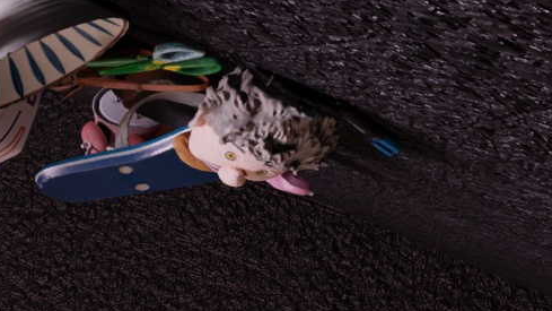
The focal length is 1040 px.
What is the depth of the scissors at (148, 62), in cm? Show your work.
Edges: (86, 65), (221, 64)
Physical size across the view: about 11.6 cm
Apparent size = sqrt((221 - 86)^2 + (65 - 64)^2) = 135 px
Distance from the camera = focal length * physical size / apparent size = 1040 * 11.6 / 135 = 89.4 cm
